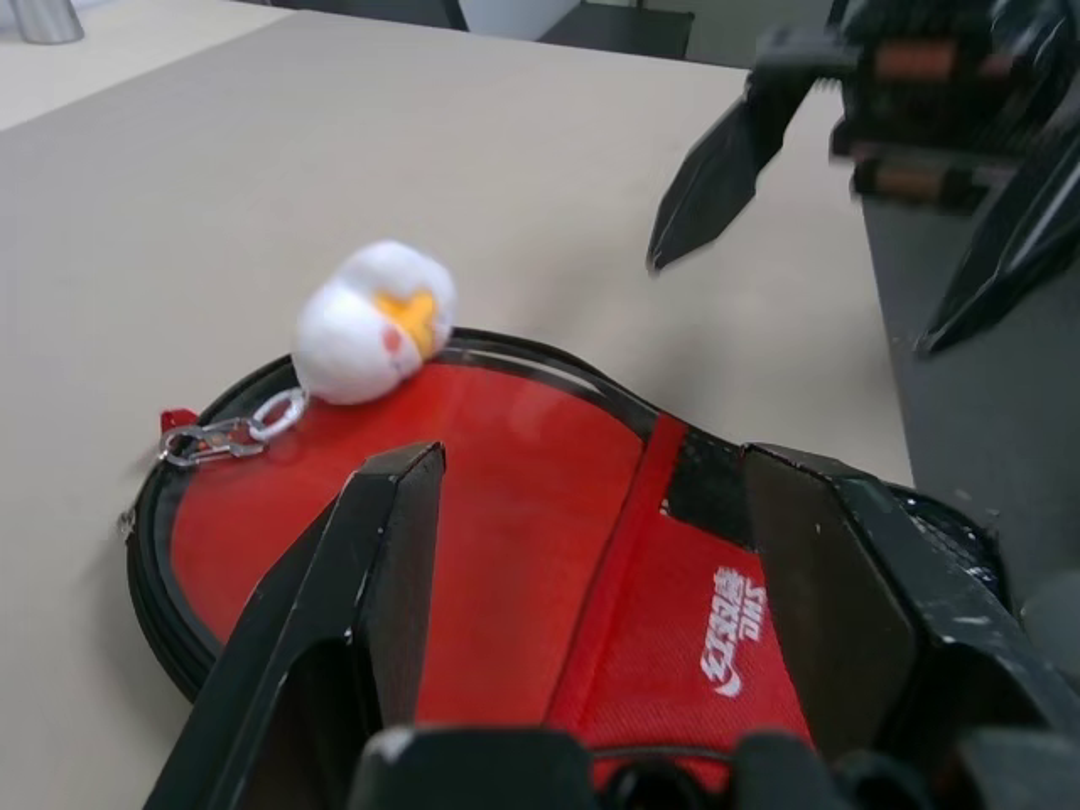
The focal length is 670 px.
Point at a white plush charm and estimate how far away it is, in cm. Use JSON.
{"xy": [380, 319], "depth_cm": 23.6}
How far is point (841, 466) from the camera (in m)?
0.08
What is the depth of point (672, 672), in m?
0.17
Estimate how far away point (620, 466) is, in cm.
22.8
